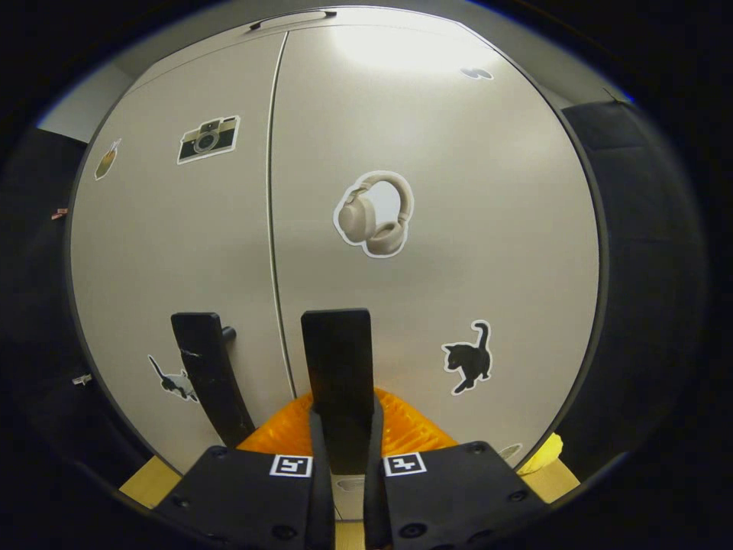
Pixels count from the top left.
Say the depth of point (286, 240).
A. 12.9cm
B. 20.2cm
A.
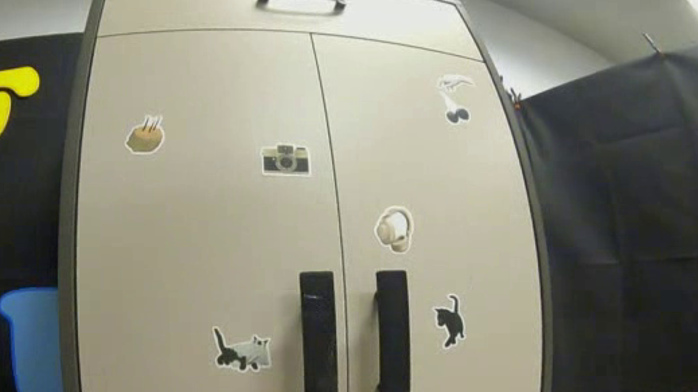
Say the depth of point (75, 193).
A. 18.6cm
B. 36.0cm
B.
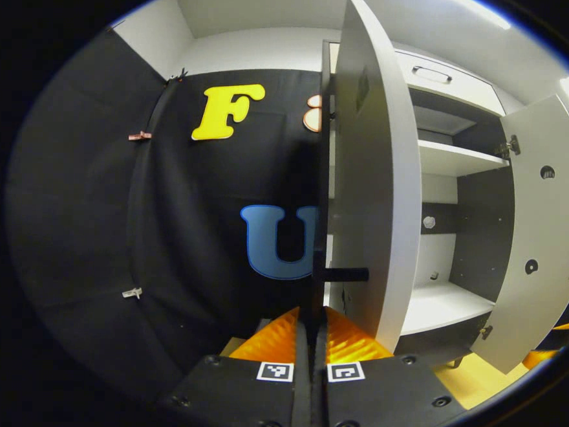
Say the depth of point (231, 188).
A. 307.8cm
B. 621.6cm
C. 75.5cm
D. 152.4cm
C.
